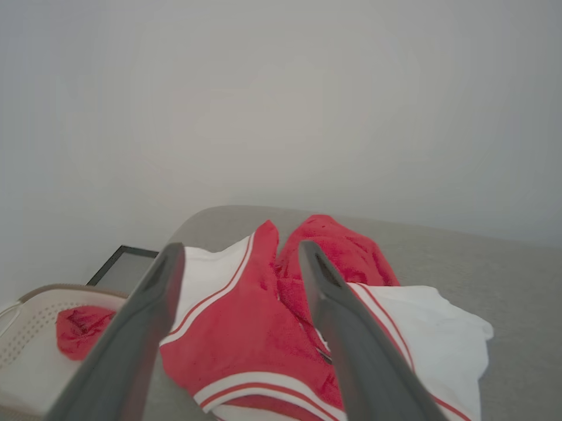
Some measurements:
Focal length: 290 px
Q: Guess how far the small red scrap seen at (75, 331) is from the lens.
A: The small red scrap seen at (75, 331) sits about 52.8 centimeters away.
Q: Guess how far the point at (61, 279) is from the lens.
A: The point at (61, 279) sits about 65.1 centimeters away.
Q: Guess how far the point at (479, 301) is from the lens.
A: The point at (479, 301) sits about 34.1 centimeters away.
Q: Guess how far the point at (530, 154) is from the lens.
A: The point at (530, 154) sits about 50.3 centimeters away.
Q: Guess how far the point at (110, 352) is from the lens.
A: The point at (110, 352) sits about 6.0 centimeters away.
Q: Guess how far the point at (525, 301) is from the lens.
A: The point at (525, 301) sits about 34.5 centimeters away.
